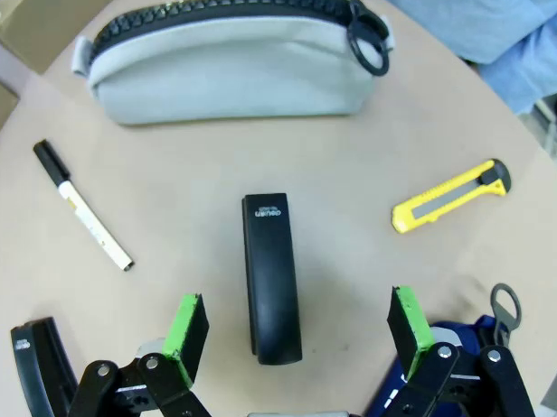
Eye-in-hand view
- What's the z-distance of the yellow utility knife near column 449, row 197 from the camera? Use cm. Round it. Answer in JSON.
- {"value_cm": 27}
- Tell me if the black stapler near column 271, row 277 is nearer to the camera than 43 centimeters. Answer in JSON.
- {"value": true}
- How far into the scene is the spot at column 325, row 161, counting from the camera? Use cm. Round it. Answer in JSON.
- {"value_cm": 26}
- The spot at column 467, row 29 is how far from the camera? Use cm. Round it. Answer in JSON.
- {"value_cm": 27}
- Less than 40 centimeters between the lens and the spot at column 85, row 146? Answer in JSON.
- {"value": true}
